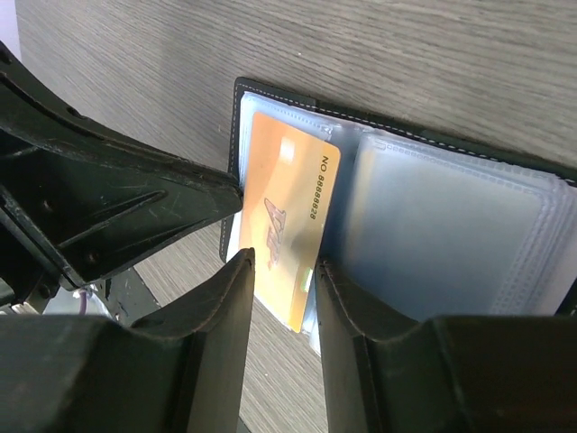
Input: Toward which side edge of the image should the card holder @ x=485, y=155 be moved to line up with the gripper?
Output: Left.
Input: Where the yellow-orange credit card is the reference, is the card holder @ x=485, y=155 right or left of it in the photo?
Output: Right.
